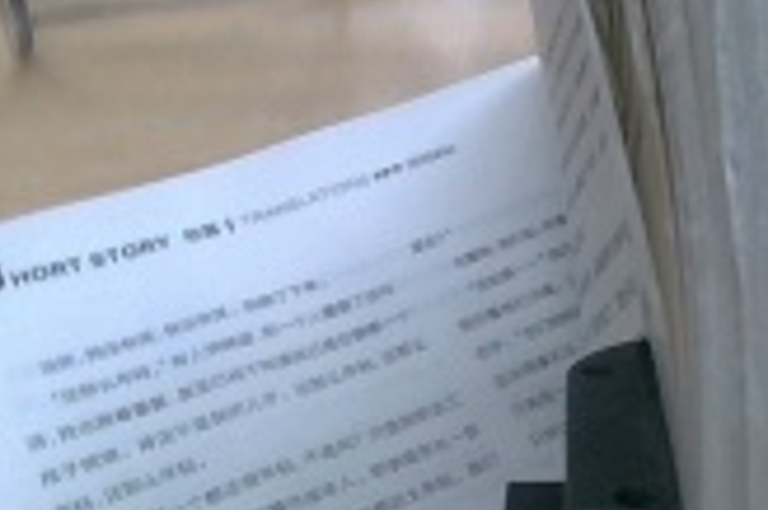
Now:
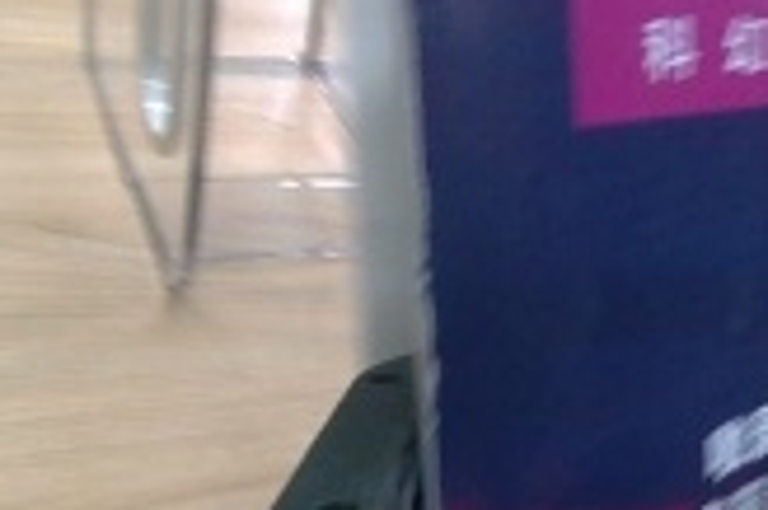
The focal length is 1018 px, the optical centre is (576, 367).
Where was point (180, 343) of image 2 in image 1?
[32, 120]
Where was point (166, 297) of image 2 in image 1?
[14, 62]
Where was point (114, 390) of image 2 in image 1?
out of view
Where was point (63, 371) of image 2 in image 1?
out of view
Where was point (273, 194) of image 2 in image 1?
out of view
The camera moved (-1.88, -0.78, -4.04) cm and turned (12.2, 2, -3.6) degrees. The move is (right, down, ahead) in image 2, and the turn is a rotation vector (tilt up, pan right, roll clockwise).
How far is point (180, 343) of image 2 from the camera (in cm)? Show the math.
Match in image 1: (32, 120)
Lens distortion: small
Corrected for the turn = (32, 120) rotated by (-12.2, -2, 3.6) degrees = (13, 305)
Shift in x = 13 - 180 = -167 px
Pixels from centre = 13 - 576 = -563 px
Depth = (focal length * move right - pixels from centre * move ahead) / shift = (1018 * (-1.88) - (-563) * (-4.04)) / (-167) = (-1913.84 - 2274.52) / (-167) = -4188.36 / (-167) = 25.1 cm
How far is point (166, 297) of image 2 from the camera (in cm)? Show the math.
Match in image 1: (14, 62)
Lens distortion: small
Corrected for the turn = (14, 62) rotated by (-12.2, -2, 3.6) degrees = (6, 249)
Shift in x = 6 - 166 = -160 px
Pixels from centre = 6 - 576 = -570 px
Depth = (focal length * move right - pixels from centre * move ahead) / shift = (1018 * (-1.88) - (-570) * (-4.04)) / (-160) = (-1913.84 - 2302.8) / (-160) = -4216.64 / (-160) = 26.4 cm
